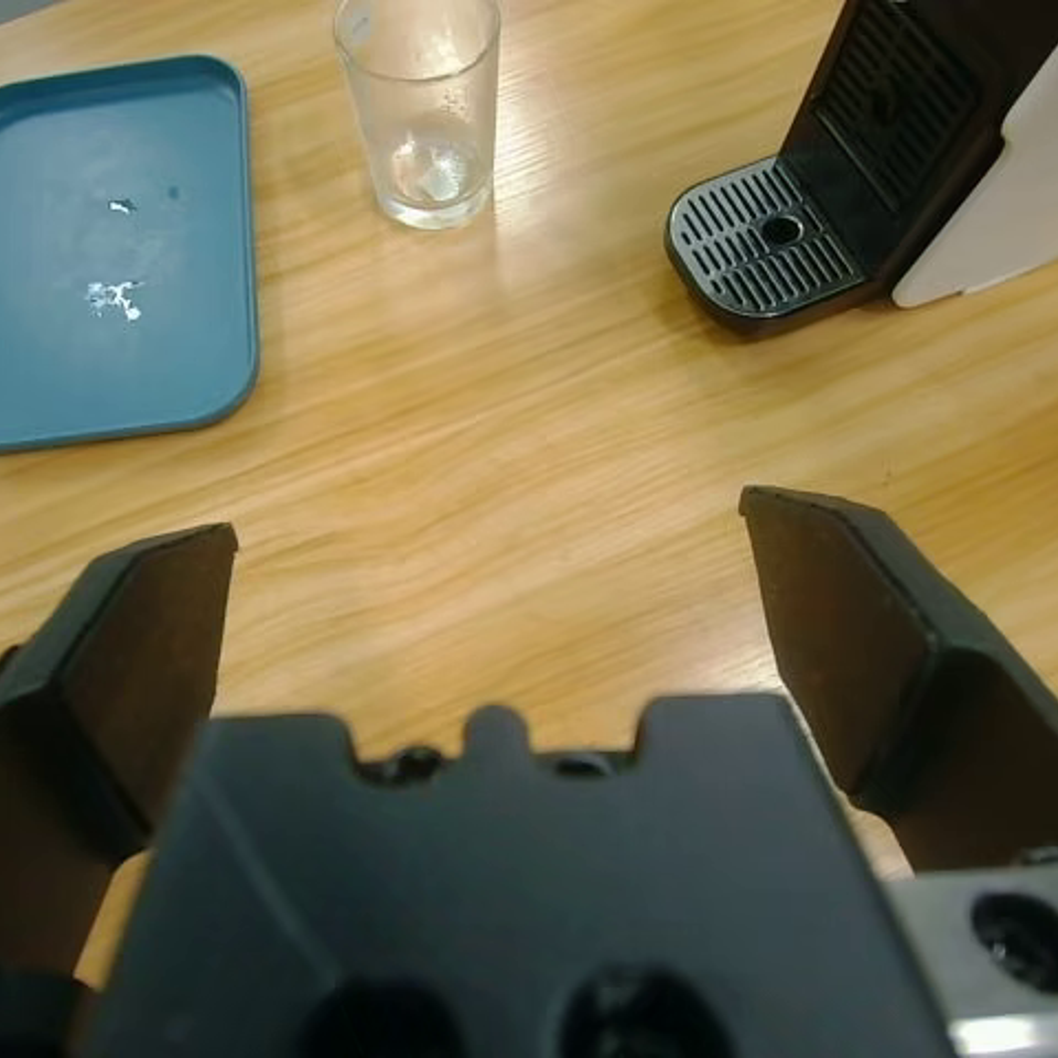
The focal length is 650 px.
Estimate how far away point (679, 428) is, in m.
0.316
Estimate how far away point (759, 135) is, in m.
0.364
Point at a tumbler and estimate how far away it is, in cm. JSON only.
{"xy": [415, 106], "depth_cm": 28.1}
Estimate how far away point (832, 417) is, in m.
0.316
